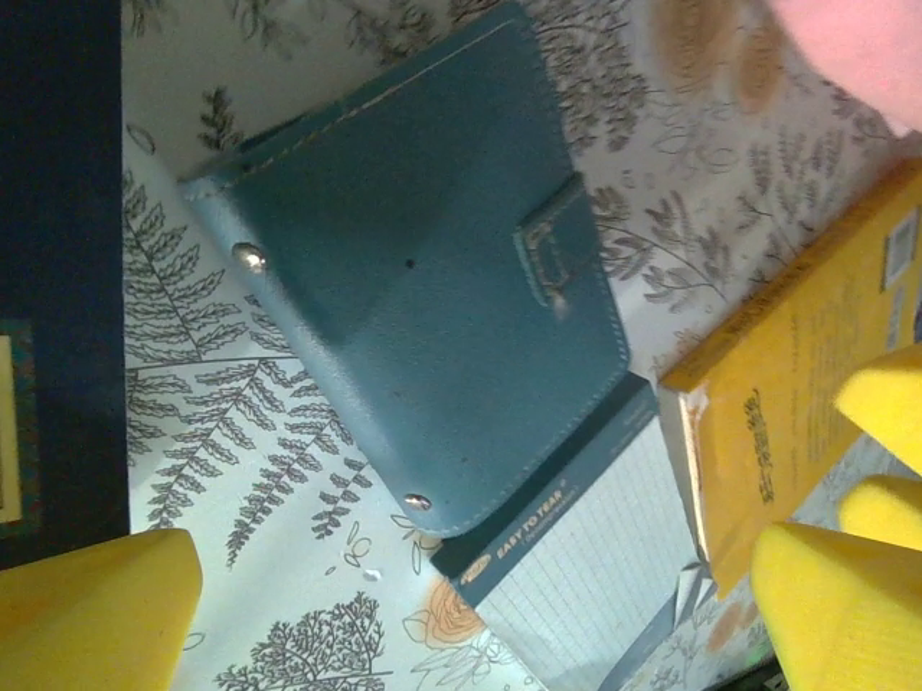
<question>By the rule that equal-sized things look smaller with distance, which of two equal-sized objects at these positions would seem largest, the yellow book seen at (x=754, y=425) or the metal stud seen at (x=251, y=258)?</question>
<answer>the metal stud</answer>
<question>If you sort the yellow book seen at (x=754, y=425) and the metal stud seen at (x=251, y=258) by negative x ascending, which is at index 0, the yellow book seen at (x=754, y=425) or the metal stud seen at (x=251, y=258)?</question>
<answer>the yellow book</answer>
<question>If this photo were mirrored horizontally, would the metal stud seen at (x=251, y=258) appear to the left or right of the yellow book seen at (x=754, y=425)?</question>
<answer>right</answer>
<question>If a horizontal line sweeps up the photo from its bottom edge, which would it touch first, the yellow book seen at (x=754, y=425) or the metal stud seen at (x=251, y=258)?</question>
<answer>the yellow book</answer>
<question>Reading the picture as a north-up map, is the yellow book seen at (x=754, y=425) further south than the metal stud seen at (x=251, y=258)?</question>
<answer>yes</answer>
